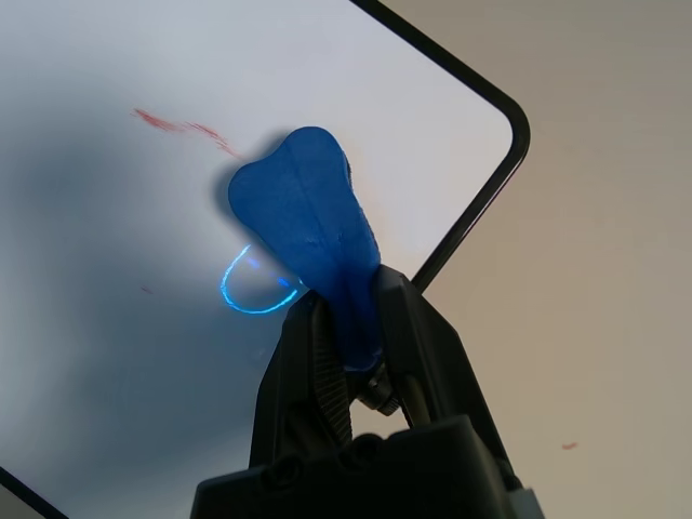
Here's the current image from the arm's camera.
The camera sees the blue eraser at (308, 221) at a depth of 131 millimetres.
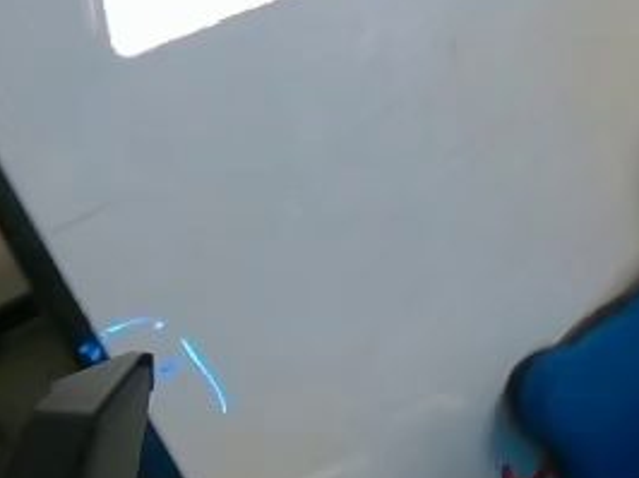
The camera sees the surface at (450, 349) at a depth of 207 millimetres.
